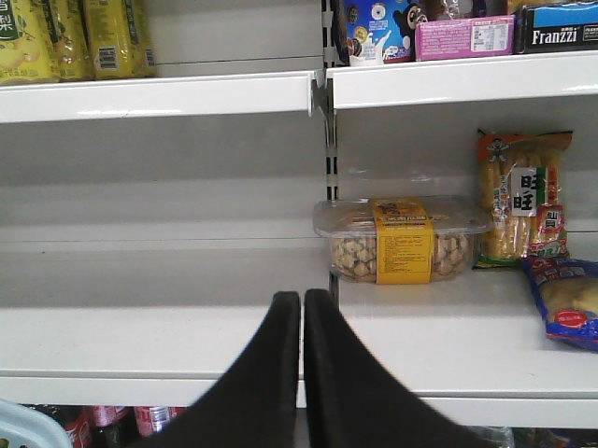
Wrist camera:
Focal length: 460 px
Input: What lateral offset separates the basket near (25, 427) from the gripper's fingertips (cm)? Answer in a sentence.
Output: Lining my fingers up with the basket near (25, 427) takes a sideways move of 20.7 cm to the left.
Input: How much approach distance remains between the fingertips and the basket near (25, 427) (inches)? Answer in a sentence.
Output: The forward distance from the fingertips along the approach axis to the basket near (25, 427) is 6.7 in.
